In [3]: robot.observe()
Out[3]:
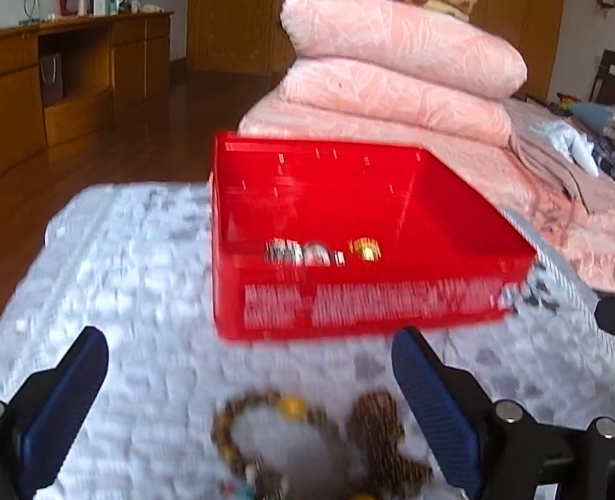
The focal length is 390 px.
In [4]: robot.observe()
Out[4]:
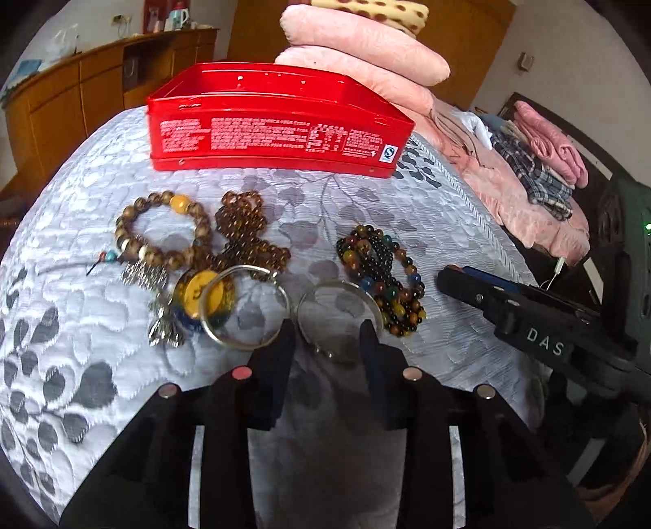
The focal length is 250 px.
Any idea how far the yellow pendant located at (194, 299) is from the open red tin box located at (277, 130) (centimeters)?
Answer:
14.6
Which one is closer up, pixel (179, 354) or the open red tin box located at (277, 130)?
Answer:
pixel (179, 354)
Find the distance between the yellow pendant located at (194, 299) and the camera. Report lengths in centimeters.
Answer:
11.3
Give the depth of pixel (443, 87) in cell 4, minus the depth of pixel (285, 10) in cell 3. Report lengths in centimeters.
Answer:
157.3
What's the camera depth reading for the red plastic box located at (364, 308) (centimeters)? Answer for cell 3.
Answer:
25.7
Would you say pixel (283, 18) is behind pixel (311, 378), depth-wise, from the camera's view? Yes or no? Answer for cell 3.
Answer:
yes
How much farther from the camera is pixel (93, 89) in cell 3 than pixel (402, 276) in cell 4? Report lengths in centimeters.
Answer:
162.8
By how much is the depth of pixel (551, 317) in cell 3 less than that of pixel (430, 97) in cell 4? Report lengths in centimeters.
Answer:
44.9
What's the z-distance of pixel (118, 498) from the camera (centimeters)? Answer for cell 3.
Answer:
15.1
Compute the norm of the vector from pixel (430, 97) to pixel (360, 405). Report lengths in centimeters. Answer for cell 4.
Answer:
107.3
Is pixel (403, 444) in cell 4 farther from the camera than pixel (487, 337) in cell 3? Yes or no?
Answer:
no
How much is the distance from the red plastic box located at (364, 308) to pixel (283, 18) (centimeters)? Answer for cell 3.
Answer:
88.2
